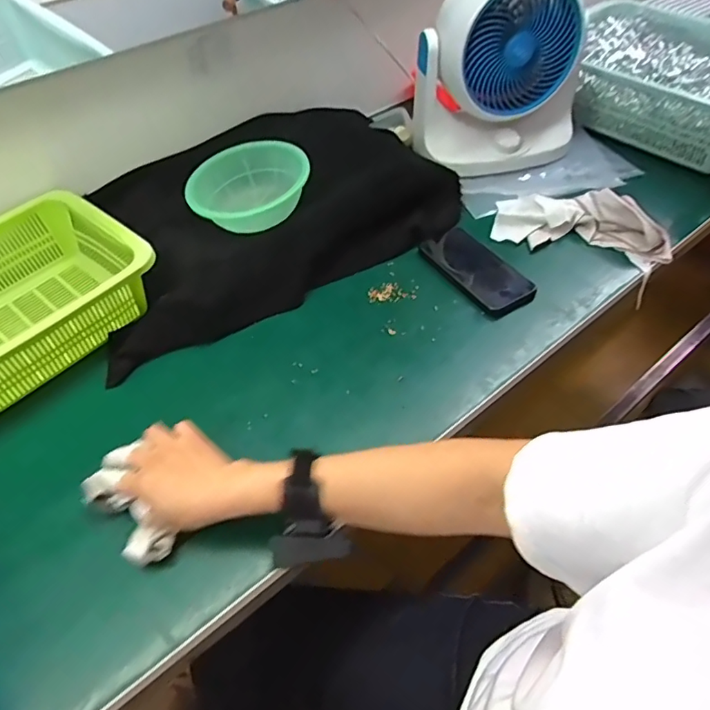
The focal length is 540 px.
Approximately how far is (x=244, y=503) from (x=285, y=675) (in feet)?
0.841

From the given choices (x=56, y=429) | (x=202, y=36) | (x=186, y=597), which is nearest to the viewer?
(x=186, y=597)

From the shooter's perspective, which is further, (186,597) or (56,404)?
(56,404)

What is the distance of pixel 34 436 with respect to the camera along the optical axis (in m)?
0.580

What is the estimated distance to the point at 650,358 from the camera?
184.2cm

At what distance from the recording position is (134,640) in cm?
44.2

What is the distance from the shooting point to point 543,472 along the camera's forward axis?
358 mm

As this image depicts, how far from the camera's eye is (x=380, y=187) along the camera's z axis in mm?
735

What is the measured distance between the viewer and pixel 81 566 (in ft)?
1.576

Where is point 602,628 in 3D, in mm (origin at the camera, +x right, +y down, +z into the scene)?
(113, 125, 246)

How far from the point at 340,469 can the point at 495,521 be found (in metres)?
0.125

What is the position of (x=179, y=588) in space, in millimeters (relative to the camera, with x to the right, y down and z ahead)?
(-150, 201, 464)

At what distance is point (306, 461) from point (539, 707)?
0.250 m

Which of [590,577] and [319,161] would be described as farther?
[319,161]

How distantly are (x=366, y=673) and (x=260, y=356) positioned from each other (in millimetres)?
362

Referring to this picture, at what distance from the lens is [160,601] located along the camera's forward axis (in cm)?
45.9

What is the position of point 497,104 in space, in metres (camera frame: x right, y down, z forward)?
(0.221, -0.388, 0.836)

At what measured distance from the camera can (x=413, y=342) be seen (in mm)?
638

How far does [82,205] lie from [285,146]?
27.6 centimetres

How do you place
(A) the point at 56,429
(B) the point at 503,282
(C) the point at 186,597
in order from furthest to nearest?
1. (B) the point at 503,282
2. (A) the point at 56,429
3. (C) the point at 186,597

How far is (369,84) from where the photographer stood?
3.127 ft

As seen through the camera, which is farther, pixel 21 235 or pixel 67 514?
pixel 21 235

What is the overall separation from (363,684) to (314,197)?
589mm
